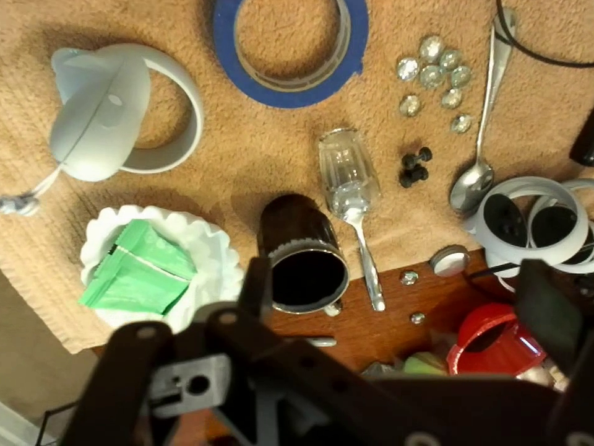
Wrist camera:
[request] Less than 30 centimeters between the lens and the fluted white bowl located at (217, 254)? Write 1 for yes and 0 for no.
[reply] 0
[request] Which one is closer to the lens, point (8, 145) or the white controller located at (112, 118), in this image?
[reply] The white controller located at (112, 118).
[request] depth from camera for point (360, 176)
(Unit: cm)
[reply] Roughly 37.7 centimeters.
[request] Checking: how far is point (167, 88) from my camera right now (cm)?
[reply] Roughly 34.5 centimeters.
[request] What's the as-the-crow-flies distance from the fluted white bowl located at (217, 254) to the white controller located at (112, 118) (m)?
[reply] Roughly 0.163 meters.
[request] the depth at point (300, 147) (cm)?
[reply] Roughly 38.7 centimeters.
